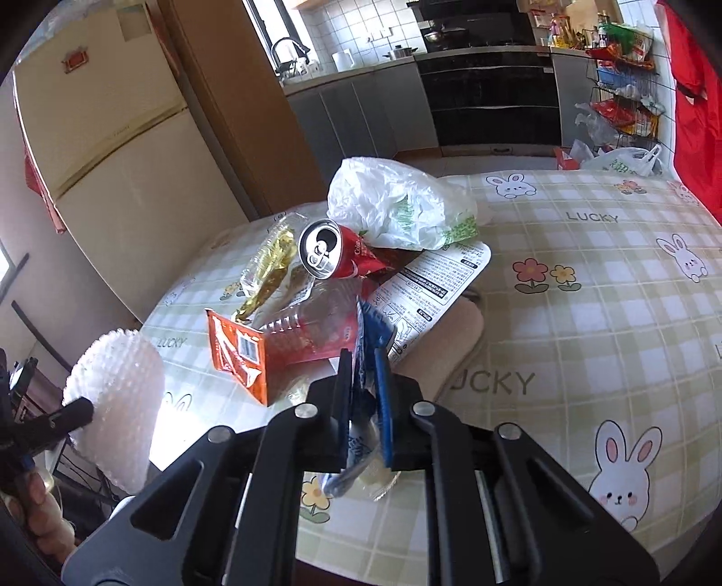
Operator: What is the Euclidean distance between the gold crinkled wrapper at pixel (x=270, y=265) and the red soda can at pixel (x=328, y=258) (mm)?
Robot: 74 millimetres
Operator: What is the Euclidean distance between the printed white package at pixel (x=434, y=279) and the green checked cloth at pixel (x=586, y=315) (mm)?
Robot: 159 millimetres
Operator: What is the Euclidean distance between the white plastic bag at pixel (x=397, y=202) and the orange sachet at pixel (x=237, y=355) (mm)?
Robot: 220 millimetres
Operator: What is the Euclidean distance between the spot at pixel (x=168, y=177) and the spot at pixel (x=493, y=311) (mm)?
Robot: 784 millimetres
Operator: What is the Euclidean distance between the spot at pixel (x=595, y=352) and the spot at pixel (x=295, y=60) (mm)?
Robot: 2299 millimetres
